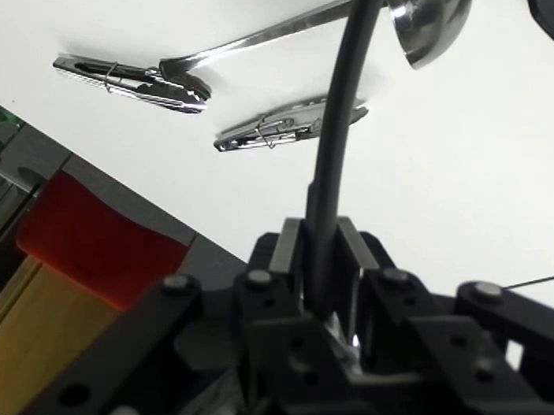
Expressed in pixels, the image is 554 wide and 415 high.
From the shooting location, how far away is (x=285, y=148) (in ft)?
1.846

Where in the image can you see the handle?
[349, 73]

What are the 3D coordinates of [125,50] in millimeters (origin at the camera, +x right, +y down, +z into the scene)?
(-157, -163, 539)

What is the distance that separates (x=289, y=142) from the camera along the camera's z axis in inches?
20.11

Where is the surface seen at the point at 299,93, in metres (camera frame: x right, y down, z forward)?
(0.018, -0.102, 0.483)

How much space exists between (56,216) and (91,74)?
1.118 m

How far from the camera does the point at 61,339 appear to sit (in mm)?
3905

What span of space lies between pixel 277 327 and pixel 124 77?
1.658 ft

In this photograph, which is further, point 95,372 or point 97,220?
point 97,220

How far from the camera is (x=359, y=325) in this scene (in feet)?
0.462

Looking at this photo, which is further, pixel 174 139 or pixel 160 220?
pixel 160 220

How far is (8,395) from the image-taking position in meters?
3.605

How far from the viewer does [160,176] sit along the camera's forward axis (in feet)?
2.449

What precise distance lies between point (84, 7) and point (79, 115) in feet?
0.736

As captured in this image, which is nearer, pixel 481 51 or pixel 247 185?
pixel 481 51

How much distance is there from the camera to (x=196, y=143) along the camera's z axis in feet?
2.076

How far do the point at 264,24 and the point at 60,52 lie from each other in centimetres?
29.3

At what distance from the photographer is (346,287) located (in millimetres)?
151
